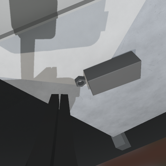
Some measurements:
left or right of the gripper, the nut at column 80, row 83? Right.
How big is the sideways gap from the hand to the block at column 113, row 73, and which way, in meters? Maybe 0.082 m right.
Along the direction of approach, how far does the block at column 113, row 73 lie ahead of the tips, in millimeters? 96 mm more.
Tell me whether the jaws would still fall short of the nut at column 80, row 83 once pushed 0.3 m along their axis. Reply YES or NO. NO
